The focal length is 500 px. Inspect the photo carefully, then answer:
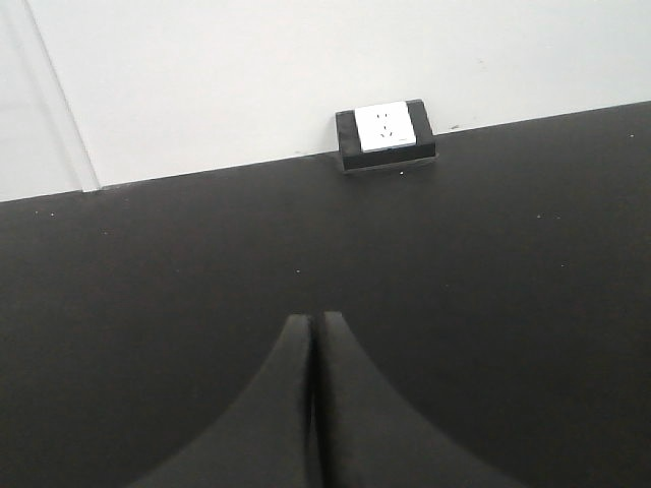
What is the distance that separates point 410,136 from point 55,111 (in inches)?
22.08

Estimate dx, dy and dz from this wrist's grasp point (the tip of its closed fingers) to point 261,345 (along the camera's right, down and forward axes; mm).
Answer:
(-48, 87, 351)

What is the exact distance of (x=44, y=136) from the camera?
81.9 cm

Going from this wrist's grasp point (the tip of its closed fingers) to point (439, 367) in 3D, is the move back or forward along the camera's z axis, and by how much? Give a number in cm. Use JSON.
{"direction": "forward", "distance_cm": 29.7}

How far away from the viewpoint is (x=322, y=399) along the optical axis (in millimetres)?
98

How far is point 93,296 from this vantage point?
1.917ft

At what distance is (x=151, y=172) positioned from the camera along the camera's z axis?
866mm

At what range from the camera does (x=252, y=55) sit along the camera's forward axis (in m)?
0.779

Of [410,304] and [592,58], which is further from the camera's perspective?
[592,58]

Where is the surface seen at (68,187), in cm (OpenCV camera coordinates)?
(-41.9, -5.8, 86.5)

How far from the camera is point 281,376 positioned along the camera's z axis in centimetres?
8.6

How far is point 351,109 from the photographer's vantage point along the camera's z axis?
0.831 m

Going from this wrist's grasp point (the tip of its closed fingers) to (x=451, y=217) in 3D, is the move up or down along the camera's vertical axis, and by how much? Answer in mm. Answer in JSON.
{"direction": "up", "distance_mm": 36}

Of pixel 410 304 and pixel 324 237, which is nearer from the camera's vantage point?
pixel 410 304

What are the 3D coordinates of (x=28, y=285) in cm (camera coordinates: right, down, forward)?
(-35.1, 7.9, 62.4)

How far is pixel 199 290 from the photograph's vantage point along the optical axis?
1.852 feet

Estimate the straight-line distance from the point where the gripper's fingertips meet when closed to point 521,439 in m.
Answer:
0.299

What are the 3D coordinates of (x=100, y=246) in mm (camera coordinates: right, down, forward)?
(-291, 34, 688)

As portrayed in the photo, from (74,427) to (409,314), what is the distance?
0.307 meters

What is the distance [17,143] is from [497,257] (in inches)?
29.75

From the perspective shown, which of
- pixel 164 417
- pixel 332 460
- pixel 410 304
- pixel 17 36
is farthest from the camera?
pixel 17 36

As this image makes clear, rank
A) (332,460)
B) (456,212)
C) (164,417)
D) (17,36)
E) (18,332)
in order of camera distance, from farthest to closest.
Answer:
(17,36) → (456,212) → (18,332) → (164,417) → (332,460)

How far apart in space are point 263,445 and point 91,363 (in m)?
0.479

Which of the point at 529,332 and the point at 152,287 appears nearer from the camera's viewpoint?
the point at 529,332

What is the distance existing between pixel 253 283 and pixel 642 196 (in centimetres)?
47.1

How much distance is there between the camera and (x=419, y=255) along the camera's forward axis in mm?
562

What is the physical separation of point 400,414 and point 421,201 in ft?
1.999
